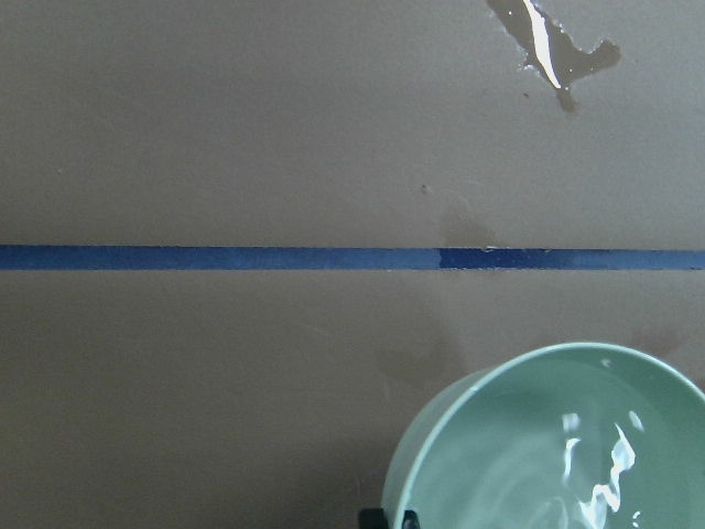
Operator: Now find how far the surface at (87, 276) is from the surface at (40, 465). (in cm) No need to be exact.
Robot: Straight-line distance, the surface at (40, 465) to the surface at (87, 276): 8cm.
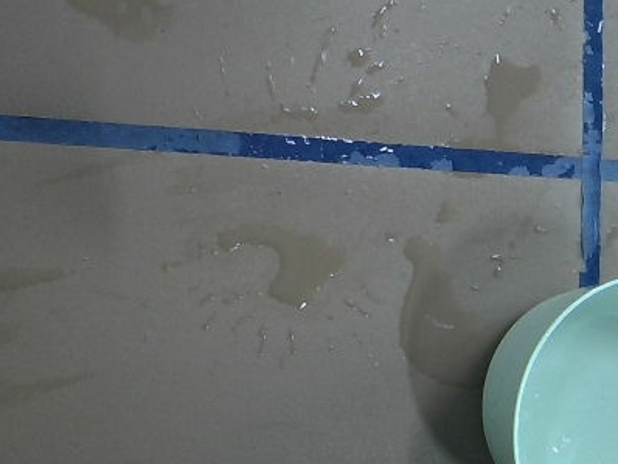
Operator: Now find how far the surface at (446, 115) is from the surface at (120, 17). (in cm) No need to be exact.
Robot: Straight-line distance, the surface at (120, 17) to the surface at (446, 115): 14cm.
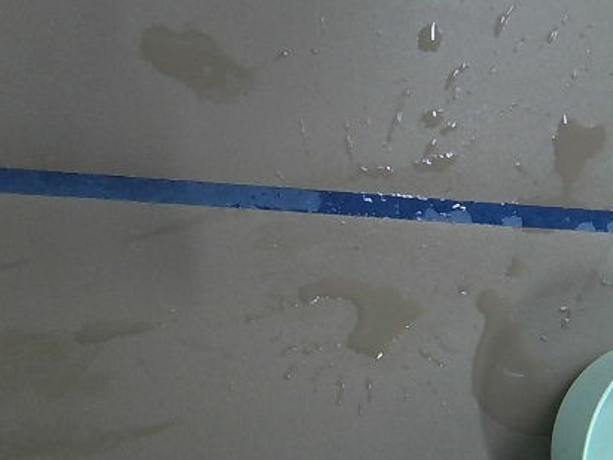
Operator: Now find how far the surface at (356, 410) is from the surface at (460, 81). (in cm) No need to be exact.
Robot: Straight-line distance, the surface at (460, 81) to the surface at (356, 410): 15cm.
